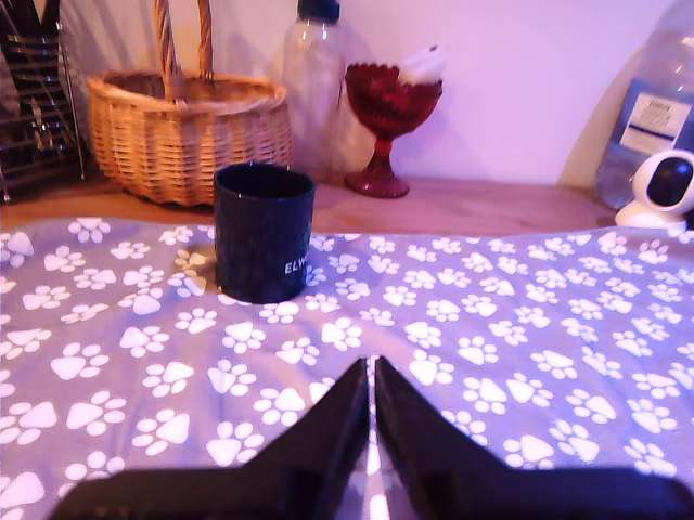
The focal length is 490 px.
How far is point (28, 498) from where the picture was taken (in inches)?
9.59

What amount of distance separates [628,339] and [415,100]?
35.1 centimetres

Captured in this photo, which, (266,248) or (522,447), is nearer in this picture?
(522,447)

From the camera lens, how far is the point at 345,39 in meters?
0.636

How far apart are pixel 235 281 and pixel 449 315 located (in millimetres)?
186

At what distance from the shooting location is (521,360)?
0.390m

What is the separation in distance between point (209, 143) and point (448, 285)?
0.911 ft

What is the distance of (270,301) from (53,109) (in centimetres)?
34.3

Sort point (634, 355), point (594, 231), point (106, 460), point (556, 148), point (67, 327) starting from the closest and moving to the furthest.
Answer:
1. point (106, 460)
2. point (67, 327)
3. point (634, 355)
4. point (594, 231)
5. point (556, 148)

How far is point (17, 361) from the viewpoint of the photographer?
1.050 ft

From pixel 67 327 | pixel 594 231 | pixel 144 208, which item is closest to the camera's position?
pixel 67 327

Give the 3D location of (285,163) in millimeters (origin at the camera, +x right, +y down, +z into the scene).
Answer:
(-75, -118, 570)

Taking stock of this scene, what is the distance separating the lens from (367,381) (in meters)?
0.113

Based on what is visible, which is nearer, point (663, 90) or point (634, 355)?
point (634, 355)

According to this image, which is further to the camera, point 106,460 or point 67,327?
point 67,327

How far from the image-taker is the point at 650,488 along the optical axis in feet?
0.175

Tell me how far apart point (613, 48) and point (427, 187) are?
318 millimetres

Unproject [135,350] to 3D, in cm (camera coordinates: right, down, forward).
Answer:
(-15.0, 6.0, 34.3)

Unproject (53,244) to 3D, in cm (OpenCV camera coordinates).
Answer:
(-26.2, -1.8, 43.5)

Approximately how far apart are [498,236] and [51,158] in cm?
51.9

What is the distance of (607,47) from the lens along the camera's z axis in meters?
0.682

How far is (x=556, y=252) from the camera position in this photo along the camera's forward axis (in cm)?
56.6

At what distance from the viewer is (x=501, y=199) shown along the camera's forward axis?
703 millimetres
